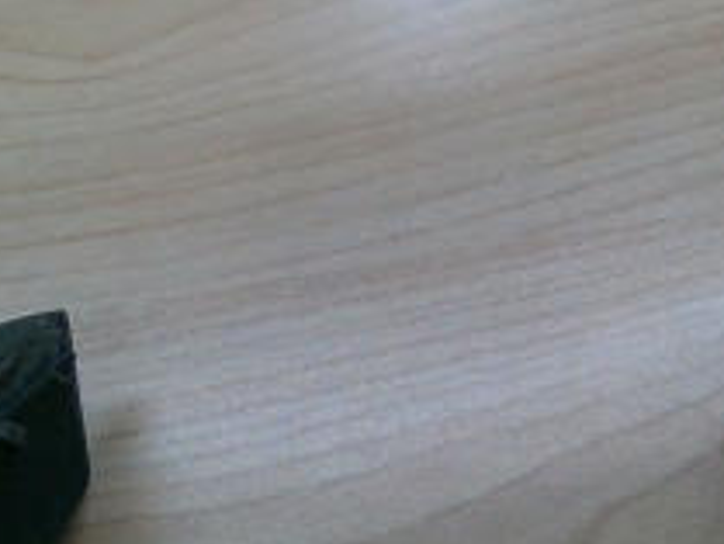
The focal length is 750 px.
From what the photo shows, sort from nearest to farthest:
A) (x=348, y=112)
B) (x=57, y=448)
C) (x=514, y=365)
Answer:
(x=57, y=448) → (x=514, y=365) → (x=348, y=112)

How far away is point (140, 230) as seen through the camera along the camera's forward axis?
113mm

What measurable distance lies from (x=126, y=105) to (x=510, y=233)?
0.065m

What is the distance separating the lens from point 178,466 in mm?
96

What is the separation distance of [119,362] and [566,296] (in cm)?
6.3

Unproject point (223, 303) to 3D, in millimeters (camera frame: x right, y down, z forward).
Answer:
(-20, 5, 107)

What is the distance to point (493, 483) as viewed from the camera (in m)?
0.094

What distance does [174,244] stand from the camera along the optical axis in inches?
4.39

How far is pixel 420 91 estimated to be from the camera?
0.407 feet

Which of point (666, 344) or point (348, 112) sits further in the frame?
point (348, 112)

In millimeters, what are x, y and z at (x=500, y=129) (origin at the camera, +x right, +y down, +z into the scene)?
(22, -22, 120)

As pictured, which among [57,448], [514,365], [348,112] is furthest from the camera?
[348,112]

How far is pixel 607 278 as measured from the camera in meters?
0.107

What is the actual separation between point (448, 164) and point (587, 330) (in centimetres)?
3.3

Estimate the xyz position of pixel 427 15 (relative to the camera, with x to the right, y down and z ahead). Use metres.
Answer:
(0.011, -0.044, 0.132)

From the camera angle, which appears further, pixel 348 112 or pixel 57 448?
pixel 348 112

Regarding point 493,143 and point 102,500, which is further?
point 493,143

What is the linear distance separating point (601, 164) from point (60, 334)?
0.266ft

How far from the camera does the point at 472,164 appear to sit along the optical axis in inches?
4.61

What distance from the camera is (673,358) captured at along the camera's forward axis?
0.101 metres

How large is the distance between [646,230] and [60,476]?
0.085 meters

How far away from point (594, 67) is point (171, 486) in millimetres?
93

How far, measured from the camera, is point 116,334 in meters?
0.105
